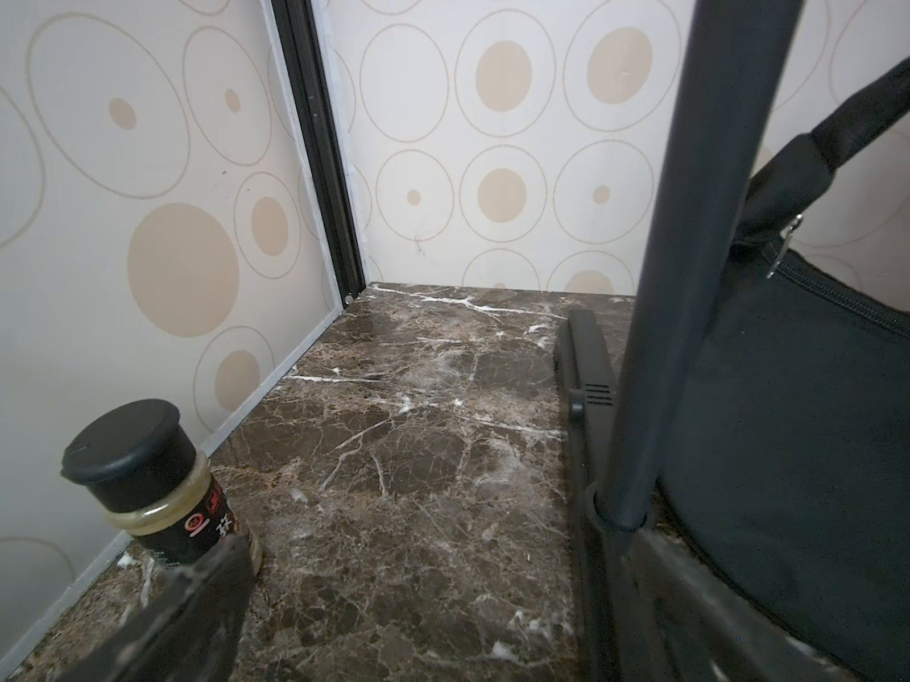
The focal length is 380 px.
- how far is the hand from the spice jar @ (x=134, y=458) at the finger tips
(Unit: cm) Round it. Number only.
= 13
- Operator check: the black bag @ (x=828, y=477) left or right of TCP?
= right
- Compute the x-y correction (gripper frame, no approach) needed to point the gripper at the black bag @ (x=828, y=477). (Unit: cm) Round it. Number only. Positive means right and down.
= 18, 5
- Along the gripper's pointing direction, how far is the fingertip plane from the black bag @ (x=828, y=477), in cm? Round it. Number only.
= 7
